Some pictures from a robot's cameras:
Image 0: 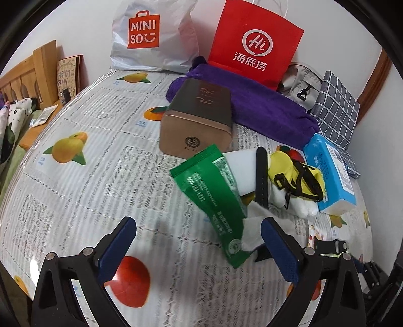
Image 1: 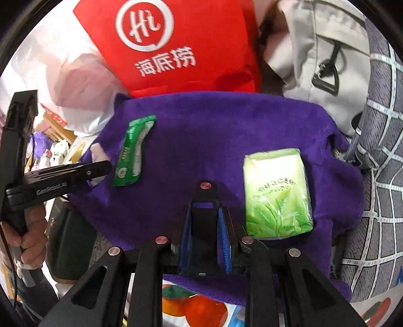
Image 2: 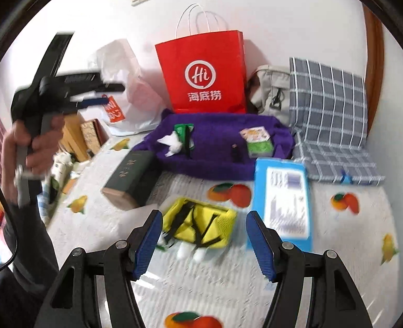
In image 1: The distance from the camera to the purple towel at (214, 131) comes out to 19.0 cm.
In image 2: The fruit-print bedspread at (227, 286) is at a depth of 17.3 cm.
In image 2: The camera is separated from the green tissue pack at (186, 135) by 42.6 cm.
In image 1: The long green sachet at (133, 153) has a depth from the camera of 20.5 cm.
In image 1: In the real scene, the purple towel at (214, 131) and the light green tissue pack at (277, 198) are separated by 11.6 cm, point to point.
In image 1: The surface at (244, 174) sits 13.5 cm from the camera.
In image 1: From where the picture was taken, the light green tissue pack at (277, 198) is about 10.9 cm away.
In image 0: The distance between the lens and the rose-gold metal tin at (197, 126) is 15.8 cm.
